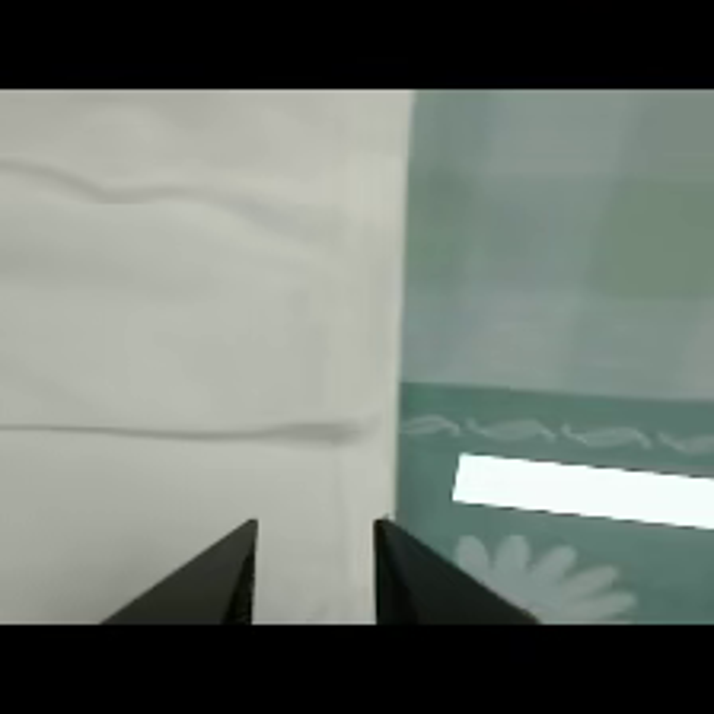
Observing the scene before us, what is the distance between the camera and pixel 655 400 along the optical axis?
0.267m

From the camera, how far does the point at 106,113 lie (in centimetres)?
22.9

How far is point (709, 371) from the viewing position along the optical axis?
0.258 meters

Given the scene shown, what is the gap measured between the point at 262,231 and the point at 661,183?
0.125m

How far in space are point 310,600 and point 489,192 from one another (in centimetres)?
20.6

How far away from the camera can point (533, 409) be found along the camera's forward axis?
0.275m

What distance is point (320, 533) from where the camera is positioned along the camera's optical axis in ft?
1.055

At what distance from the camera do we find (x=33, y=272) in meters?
0.263

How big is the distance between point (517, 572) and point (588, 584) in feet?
0.102

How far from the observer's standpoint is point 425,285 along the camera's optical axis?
0.250m

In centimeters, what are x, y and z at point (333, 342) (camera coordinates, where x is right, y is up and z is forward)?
(0.9, 2.0, 26.7)

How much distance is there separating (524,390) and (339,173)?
105 mm

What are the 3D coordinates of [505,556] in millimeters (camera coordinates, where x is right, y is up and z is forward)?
(85, -69, 318)

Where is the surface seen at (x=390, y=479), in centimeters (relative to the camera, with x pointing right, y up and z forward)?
(3.3, -3.4, 30.1)

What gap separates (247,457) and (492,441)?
3.90 inches

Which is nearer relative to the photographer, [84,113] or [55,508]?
[84,113]

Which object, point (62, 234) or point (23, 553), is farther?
point (23, 553)

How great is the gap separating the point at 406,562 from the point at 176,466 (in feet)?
0.541

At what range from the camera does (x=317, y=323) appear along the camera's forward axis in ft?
0.863

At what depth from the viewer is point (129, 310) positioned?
0.268m

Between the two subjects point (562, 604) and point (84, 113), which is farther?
point (562, 604)
